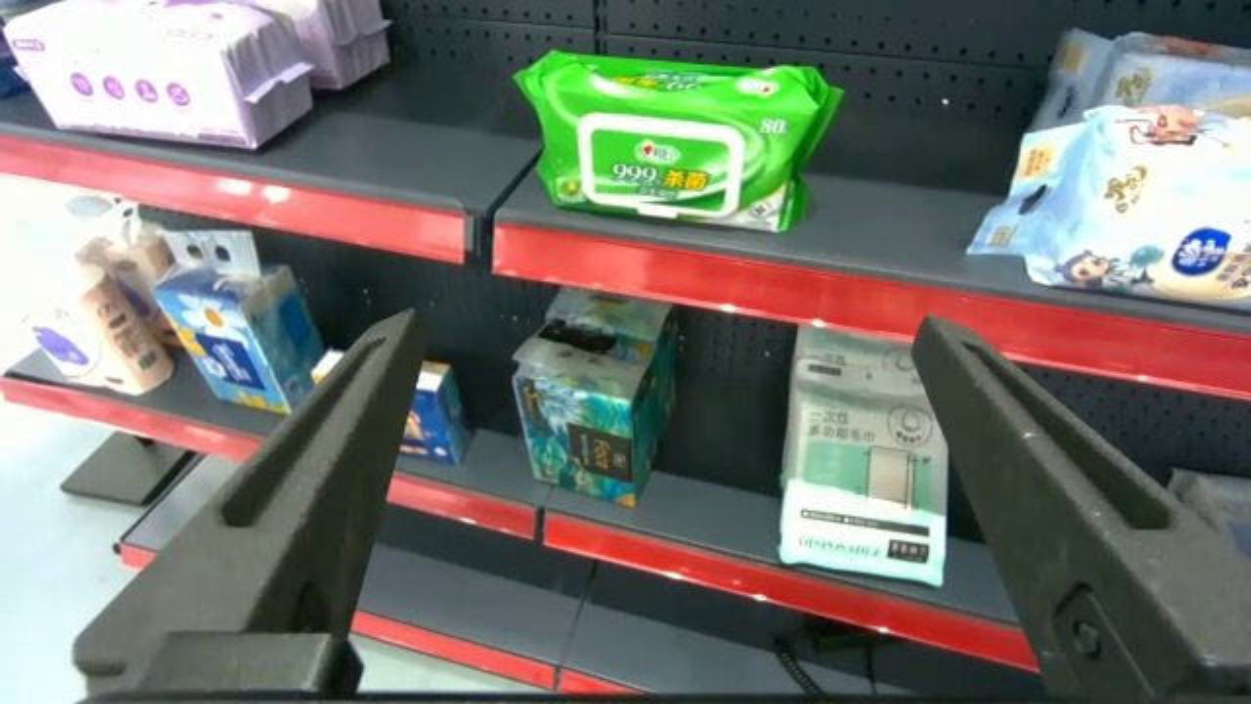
[request] Moving the teal box seen at <241, 319> toward the green wipes pack: is that a move to the left or to the right in this view?
[reply] right
[request] Do you think the green wipes pack is too wide for the gripper fingers if they open to 6cm? Answer yes or no.
[reply] yes
[request] Quick one: is the green wipes pack farther from the lens than the teal box seen at <241, 319>, or closer?
[reply] closer
[request] Down or up in the picture: which way must the teal box seen at <241, 319> go to end up at the green wipes pack?
[reply] up
